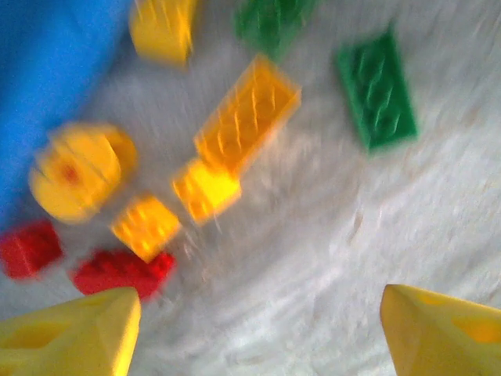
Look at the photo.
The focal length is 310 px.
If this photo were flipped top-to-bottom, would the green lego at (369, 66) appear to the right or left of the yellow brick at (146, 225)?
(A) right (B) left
A
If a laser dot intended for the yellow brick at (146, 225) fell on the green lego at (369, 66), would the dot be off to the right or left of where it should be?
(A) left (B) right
B
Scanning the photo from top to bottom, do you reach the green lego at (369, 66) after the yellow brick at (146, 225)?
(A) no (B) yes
A
